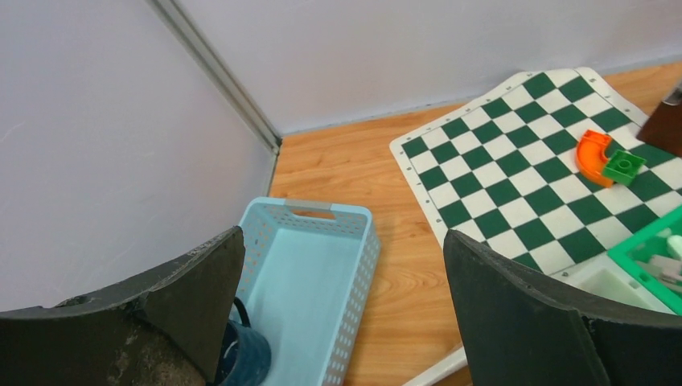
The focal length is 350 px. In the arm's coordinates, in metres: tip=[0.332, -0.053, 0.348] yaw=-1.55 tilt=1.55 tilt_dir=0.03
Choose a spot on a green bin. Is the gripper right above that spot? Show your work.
Green bin: pixel (623, 257)
Spot straight below the gripper: (436, 363)
Offset right in the image ~ 0.191 m
Offset up in the image ~ 0.077 m
Image right, in the arm's axes = (cos(yaw), sin(yaw)) = (cos(-1.55), sin(-1.55)) = (0.021, -1.000)
Image up, in the arm's axes = (-sin(yaw), cos(yaw)) = (1.000, 0.021)
Move = offset right * image right + offset up * image up = 0.191 * (0.021, -1.000) + 0.077 * (1.000, 0.021) = (0.081, -0.189) m
Target = tip + move = (0.332, -0.053) + (0.081, -0.189) = (0.413, -0.242) m
Distance to move = sqrt(0.081**2 + (-0.189)**2) = 0.206 m
Lined up (within 0.02 m)? 0.206 >= 0.02, so no
